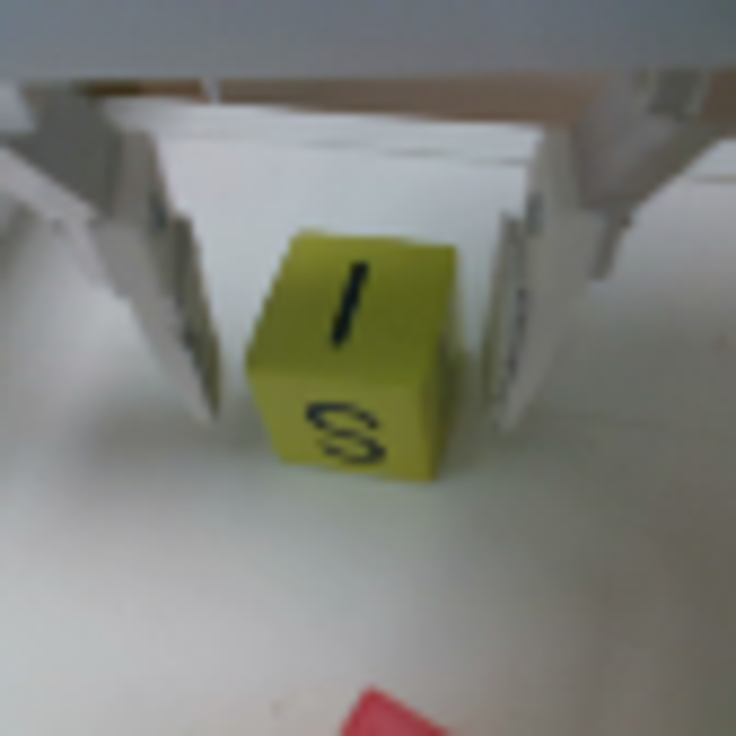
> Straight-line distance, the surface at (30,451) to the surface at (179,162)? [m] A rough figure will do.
0.09
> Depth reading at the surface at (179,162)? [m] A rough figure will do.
0.24
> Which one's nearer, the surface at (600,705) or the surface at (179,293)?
surface at (600,705)
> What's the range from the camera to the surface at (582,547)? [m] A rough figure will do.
0.17
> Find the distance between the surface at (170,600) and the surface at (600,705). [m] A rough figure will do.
0.08
